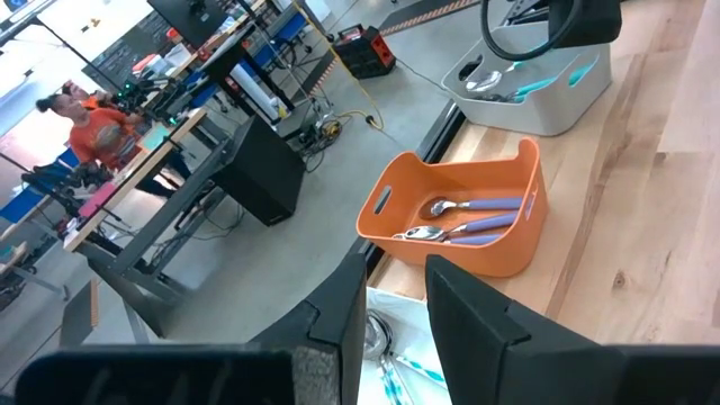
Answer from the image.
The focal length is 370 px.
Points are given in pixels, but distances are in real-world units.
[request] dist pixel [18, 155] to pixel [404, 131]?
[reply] 3.86 m
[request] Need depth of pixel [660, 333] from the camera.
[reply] 0.28 m
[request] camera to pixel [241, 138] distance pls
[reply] 2.43 m
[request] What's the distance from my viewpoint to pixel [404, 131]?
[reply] 2.44 m
